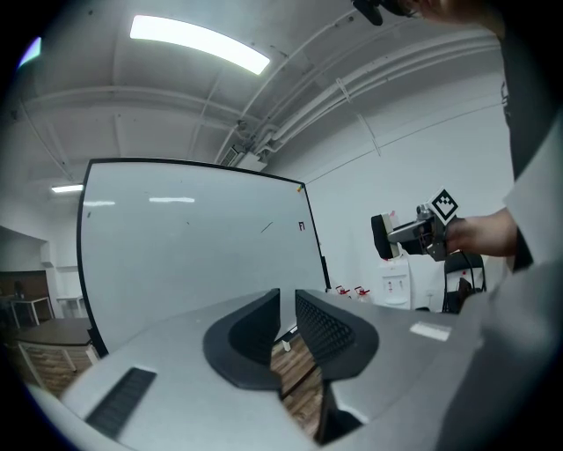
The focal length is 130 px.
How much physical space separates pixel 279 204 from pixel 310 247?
36.6 centimetres

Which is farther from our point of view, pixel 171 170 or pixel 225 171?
pixel 225 171

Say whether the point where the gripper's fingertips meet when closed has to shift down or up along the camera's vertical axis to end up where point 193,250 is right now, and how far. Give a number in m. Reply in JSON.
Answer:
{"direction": "down", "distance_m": 0.045}

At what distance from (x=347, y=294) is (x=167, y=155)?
4.380 m

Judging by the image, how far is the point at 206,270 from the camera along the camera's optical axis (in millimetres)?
446

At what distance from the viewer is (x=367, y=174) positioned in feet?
4.841

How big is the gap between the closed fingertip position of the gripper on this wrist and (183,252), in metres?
0.479

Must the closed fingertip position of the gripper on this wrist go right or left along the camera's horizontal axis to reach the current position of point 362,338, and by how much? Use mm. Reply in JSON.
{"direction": "right", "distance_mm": 30}

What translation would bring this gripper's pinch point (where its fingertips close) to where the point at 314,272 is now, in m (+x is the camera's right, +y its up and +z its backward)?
(0.199, -0.274, -0.747)

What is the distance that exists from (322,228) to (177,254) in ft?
6.105

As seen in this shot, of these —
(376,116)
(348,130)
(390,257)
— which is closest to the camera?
(390,257)

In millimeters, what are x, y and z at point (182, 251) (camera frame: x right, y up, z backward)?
(-366, -99, -408)

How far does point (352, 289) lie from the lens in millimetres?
1541

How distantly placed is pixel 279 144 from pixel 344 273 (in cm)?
226.9

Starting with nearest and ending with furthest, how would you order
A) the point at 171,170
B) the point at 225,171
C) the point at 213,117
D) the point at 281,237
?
the point at 171,170, the point at 225,171, the point at 281,237, the point at 213,117

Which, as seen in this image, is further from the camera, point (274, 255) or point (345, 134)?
point (345, 134)

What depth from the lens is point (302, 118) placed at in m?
1.605

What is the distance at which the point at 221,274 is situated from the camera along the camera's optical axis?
480 millimetres

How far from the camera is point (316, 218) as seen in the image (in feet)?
6.735

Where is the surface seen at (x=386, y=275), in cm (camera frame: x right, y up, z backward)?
(103.6, -51.6, -109.8)

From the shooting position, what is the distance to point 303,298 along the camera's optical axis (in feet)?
0.292

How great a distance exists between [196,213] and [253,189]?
0.318 meters

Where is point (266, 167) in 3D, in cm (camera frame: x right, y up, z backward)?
(-41.0, 130.2, -291.6)

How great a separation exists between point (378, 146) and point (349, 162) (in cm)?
43.7

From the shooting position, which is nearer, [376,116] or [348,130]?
[376,116]

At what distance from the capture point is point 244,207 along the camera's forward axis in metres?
0.627

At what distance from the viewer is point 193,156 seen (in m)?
2.627
